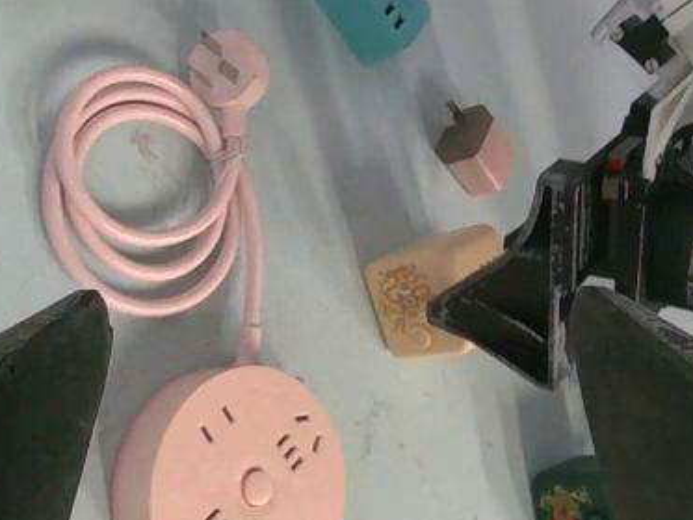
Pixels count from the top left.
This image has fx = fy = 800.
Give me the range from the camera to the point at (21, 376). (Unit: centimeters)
Approximately 11.1 cm.

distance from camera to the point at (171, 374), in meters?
Approximately 0.348 m.

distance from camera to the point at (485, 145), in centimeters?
Approximately 49.8 cm.

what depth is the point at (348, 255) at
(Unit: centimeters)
Approximately 43.6 cm.

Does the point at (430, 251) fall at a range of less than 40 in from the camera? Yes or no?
Yes.

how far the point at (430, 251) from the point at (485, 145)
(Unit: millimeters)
Approximately 110 mm.

